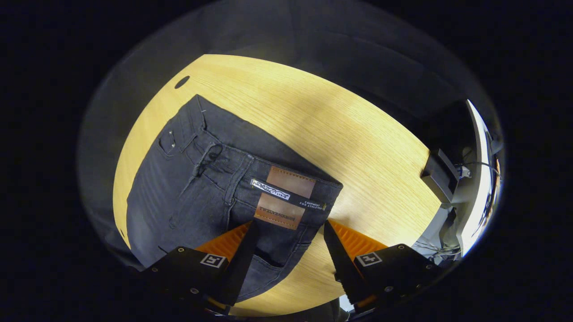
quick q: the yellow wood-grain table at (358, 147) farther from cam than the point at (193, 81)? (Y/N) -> N
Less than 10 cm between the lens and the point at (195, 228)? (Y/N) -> N
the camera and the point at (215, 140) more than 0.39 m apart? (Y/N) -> N
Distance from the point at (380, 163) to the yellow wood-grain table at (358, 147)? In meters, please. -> 0.036 m
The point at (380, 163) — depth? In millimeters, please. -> 148 mm
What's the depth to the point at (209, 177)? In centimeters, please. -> 15.5 cm
